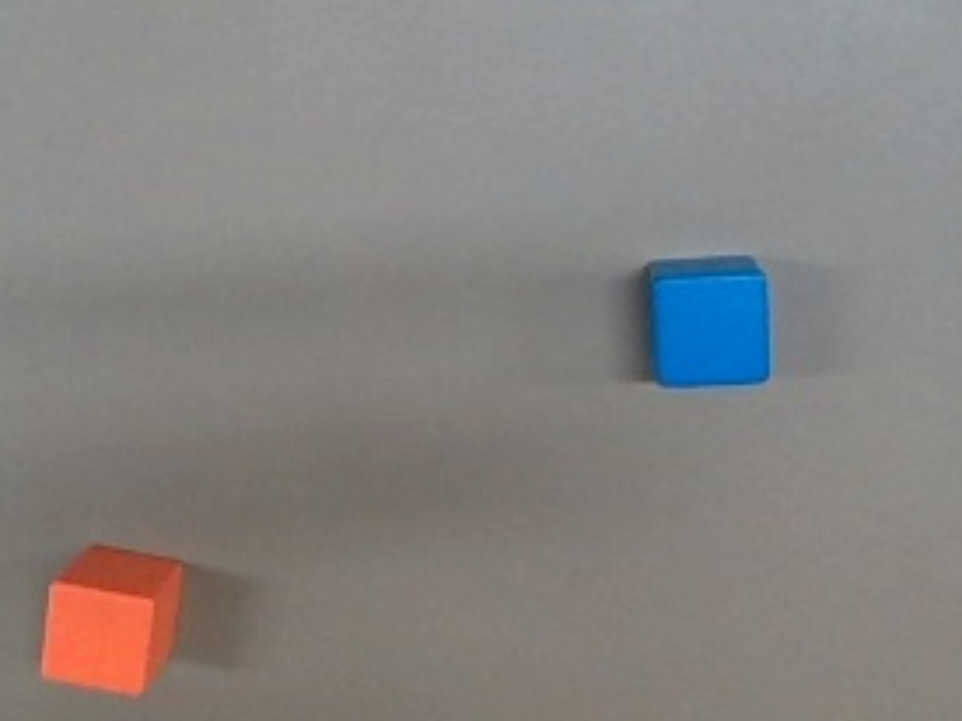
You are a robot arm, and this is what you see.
The width of the blue block is 0.050m.
Straight-line distance, the orange-red cube @ (117, 607) to the blue block @ (708, 302): 0.306m.
